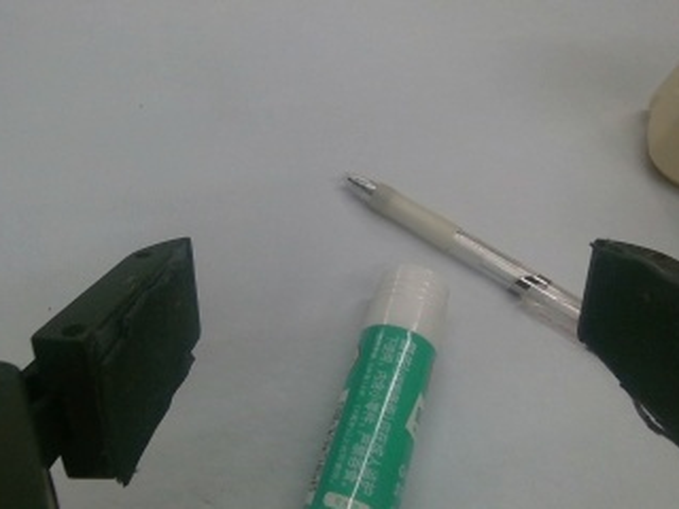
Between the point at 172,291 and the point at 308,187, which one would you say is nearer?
the point at 172,291

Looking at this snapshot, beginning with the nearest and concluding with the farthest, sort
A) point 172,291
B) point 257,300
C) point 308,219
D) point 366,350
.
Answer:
point 172,291
point 366,350
point 257,300
point 308,219

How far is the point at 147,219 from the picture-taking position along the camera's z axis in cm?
17.6

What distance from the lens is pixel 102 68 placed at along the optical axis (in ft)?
0.71

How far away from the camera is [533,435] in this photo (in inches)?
6.17

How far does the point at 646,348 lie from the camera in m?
0.08

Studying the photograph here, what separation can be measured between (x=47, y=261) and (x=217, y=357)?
0.229ft

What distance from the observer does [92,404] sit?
0.06 meters

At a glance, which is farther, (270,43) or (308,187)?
(270,43)

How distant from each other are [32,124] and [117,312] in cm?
16.9

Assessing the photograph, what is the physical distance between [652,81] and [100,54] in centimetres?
33.8

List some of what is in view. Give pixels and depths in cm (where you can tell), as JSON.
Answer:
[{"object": "green glue stick", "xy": [380, 399], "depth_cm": 12.9}, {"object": "clear pen", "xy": [465, 251]}]

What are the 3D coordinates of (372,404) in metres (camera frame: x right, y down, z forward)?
(0.009, 0.042, 0.128)

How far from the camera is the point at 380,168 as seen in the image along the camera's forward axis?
0.21m

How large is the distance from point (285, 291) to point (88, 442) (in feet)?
0.35

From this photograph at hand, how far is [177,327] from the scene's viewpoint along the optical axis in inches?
3.39

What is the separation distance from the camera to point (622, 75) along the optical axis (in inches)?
11.95

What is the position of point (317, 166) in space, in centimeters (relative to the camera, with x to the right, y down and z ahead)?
(-1.0, -4.0, 20.7)
